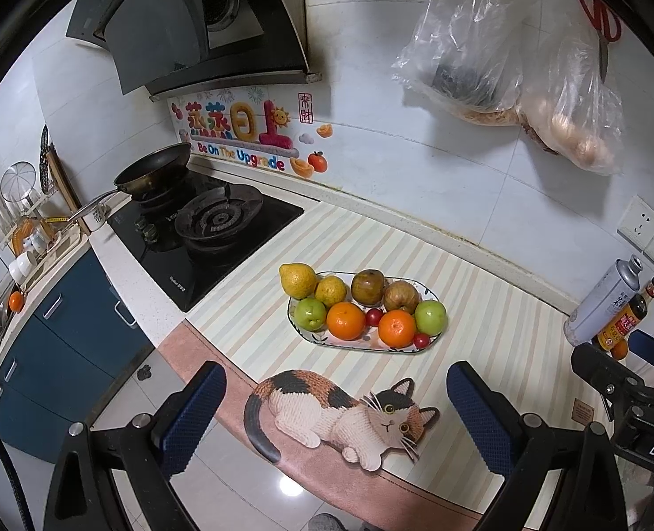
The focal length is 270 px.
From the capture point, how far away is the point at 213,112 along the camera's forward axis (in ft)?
2.542

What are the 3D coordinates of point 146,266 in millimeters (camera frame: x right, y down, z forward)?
(-478, -5, 606)

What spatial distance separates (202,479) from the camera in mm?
821

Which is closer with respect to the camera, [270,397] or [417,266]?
[270,397]

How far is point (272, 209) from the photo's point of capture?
2.405ft

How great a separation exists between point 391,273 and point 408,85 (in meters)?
0.379

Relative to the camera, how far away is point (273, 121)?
669mm

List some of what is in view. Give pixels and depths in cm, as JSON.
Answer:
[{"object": "frying pan", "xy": [154, 172], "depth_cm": 68.5}, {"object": "gas hob", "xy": [209, 236], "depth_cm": 61.5}, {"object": "oval patterned plate", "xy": [424, 350], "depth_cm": 43.7}]

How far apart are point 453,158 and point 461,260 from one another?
24.2 centimetres

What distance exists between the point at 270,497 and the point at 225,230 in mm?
1046

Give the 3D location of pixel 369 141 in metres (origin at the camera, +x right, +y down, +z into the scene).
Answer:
(0.093, -0.277, 0.555)

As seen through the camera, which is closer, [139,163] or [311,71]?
[311,71]

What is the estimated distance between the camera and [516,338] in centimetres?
43.3

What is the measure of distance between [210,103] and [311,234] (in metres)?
0.619

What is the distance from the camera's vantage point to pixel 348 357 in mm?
438

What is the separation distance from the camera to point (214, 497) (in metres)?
0.768

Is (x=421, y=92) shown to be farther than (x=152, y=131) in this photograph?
No

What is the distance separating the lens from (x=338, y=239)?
641 mm
